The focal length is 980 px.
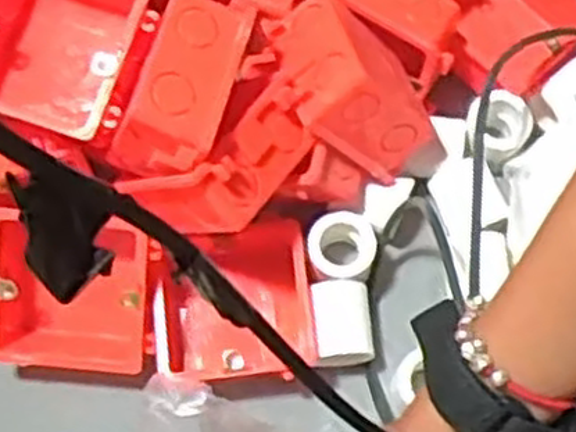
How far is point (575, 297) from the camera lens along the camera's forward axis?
332mm

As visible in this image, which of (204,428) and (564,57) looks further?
(564,57)

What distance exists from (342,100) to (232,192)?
0.232 ft

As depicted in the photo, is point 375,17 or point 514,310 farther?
point 375,17

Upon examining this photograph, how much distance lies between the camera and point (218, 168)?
0.451 meters

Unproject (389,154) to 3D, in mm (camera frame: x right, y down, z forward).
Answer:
(54, -32, 515)

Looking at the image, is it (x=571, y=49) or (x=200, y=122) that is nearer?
(x=200, y=122)

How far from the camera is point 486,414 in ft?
1.177

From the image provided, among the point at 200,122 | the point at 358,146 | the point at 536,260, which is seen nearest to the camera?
the point at 536,260

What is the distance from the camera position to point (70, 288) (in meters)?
0.206

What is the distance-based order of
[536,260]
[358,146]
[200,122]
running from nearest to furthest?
[536,260]
[200,122]
[358,146]

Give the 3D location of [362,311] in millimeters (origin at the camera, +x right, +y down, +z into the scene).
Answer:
(40, 50, 512)

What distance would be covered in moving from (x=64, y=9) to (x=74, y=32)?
1.3 centimetres

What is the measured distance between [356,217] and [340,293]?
0.148 feet

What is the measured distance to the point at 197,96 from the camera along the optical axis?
1.478 ft

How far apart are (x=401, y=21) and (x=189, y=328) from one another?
0.204 meters

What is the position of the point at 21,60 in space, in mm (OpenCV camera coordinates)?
(-136, -79, 513)

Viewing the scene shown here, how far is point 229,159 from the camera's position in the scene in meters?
0.459

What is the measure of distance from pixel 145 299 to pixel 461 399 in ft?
0.661

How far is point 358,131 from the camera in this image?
0.496m

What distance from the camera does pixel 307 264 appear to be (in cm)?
51.9

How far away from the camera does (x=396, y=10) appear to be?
524 millimetres

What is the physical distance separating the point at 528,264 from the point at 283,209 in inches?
7.83
